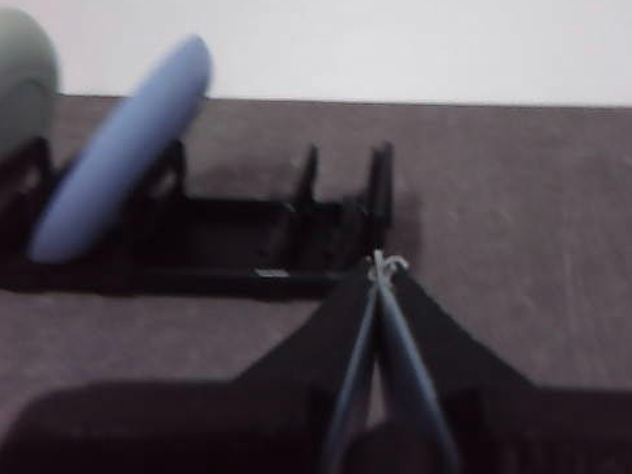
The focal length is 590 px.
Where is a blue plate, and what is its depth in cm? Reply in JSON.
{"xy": [155, 117], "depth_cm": 38.3}
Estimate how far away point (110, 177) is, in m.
0.38
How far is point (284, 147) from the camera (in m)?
0.66
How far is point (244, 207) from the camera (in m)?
0.52
